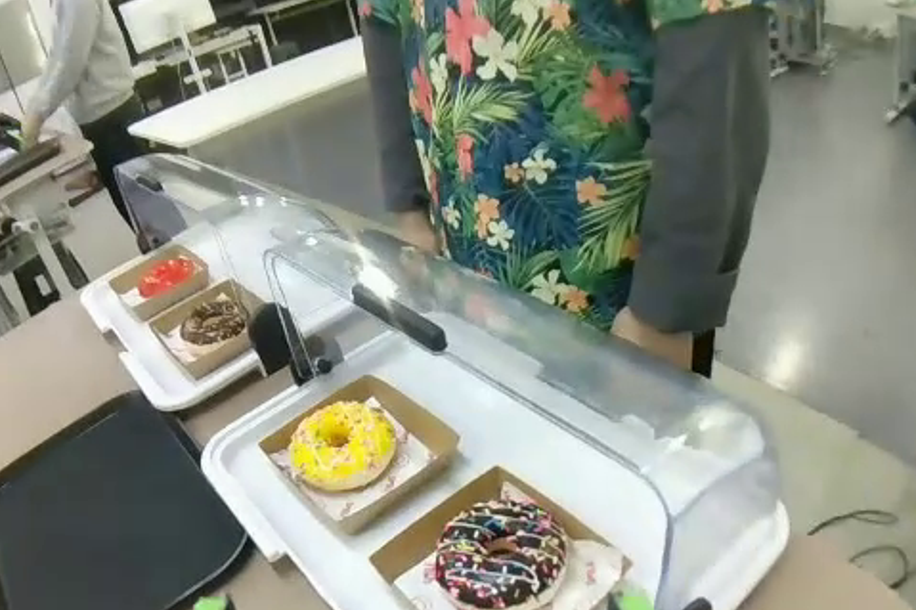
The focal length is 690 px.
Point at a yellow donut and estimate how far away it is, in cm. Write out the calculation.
Pixel: (345, 444)
Opposite edges: (291, 446), (394, 446)
Apparent size = 394 − 291 = 103 px
True size ≈ 9.2 cm
Depth = focal length × true size ÷ apparent size = 690 × 9.2 ÷ 103 = 61.6 cm
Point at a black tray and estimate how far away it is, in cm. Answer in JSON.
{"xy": [108, 530], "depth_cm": 63.2}
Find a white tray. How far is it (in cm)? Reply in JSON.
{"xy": [157, 373], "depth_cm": 80.6}
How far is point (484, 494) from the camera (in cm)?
53.1
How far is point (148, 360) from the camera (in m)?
0.831
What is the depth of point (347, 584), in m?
0.517
